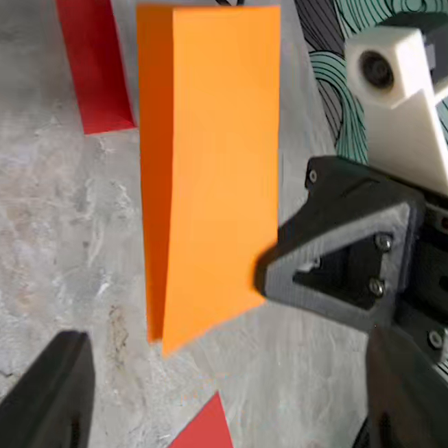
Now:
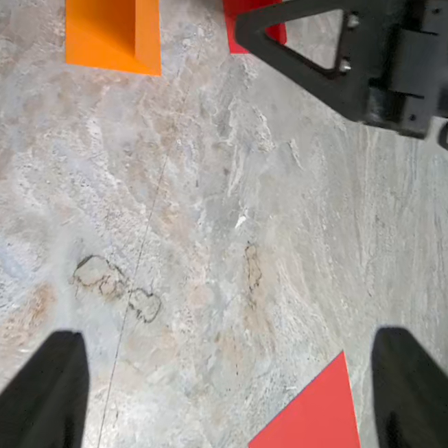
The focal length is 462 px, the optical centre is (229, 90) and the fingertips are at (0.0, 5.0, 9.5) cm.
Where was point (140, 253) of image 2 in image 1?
out of view
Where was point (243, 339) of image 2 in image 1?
[111, 399]
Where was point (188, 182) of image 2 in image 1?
[45, 261]
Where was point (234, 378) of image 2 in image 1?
[104, 438]
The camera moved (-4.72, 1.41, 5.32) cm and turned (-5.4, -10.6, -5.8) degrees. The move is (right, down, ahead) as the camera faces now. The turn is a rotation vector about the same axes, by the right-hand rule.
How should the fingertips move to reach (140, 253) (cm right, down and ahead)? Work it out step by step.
Same point in image 1: out of view, so can't triangulate
Depth by eye ≈ 25.3 cm
Right of the camera ≈ -4.8 cm
Down from the camera ≈ 8.4 cm
Offset = (right, down, depth) - fingertips = (-4.8, 8.4, 25.3) - (0.0, 5.0, 9.5) = (-4.8, 3.4, 15.8) cm
Between the fingers? no
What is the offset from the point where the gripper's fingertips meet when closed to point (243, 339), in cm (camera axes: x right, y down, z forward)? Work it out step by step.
Same point in image 1: (111, 399)
Lens distortion: small
With the camera's turn undone = (111, 399) rotated by (5.4, 10.6, 5.8) degrees = (177, 323)
Disparity in x = 177 - 243 = -66 px
Pixels from centre = 177 - 229 = -52 px
Depth = (focal length · move right - pixels from centre · move ahead) / disparity = (462 · (-4.72) - (-52) · 5.32) / (-66) = (-2180.64 - (-276.64)) / (-66) = -1904 / (-66) = 28.8 cm
Right of the camera ≈ 0.9 cm
Down from the camera ≈ 14.5 cm
Offset = (right, down, depth) - fingertips = (0.9, 14.5, 28.8) - (0.0, 5.0, 9.5) = (0.9, 9.5, 19.3) cm
Between the fingers? no
